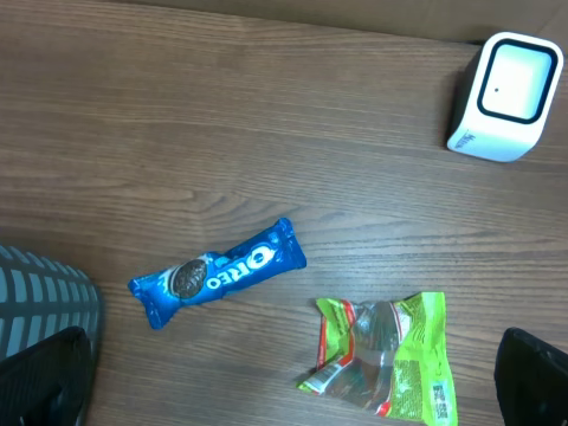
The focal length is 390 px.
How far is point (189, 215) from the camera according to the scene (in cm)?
46.9

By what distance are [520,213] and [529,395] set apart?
457mm

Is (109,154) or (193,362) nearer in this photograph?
(193,362)

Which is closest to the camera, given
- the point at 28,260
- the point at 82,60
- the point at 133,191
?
the point at 28,260

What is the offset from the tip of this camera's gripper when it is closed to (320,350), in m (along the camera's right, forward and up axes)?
(0.041, 0.343, -0.124)

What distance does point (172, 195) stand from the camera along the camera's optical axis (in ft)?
1.55

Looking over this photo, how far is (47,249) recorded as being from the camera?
0.46 metres

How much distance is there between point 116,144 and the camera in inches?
19.18

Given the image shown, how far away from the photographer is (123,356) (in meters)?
0.44

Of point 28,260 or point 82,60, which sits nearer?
point 28,260

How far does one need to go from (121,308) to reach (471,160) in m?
0.46

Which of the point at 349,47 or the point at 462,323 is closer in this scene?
the point at 462,323

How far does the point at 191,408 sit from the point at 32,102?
432mm

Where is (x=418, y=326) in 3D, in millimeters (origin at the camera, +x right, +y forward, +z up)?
(151, 429, -127)

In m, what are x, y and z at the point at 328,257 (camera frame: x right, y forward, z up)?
(0.053, 0.458, -0.053)

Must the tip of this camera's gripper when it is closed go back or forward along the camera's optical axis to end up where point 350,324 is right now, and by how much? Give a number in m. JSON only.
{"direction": "forward", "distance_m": 0.336}

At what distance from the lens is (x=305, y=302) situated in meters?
0.45

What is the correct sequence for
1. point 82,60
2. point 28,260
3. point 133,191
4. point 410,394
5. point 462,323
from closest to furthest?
point 28,260
point 410,394
point 462,323
point 133,191
point 82,60

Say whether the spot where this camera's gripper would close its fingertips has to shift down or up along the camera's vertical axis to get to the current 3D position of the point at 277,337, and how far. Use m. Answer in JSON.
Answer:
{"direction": "down", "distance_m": 0.109}

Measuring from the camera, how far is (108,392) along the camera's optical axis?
43.1cm

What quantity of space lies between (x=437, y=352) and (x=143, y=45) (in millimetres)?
531

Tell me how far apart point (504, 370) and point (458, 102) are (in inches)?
17.70

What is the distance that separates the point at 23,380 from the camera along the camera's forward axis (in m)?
0.07

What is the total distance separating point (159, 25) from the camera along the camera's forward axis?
0.52 m

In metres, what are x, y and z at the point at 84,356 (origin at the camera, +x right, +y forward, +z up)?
(-0.047, 0.091, -0.034)

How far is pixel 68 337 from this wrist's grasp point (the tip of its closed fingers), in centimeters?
4.9

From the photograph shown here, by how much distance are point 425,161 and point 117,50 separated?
43.0 centimetres
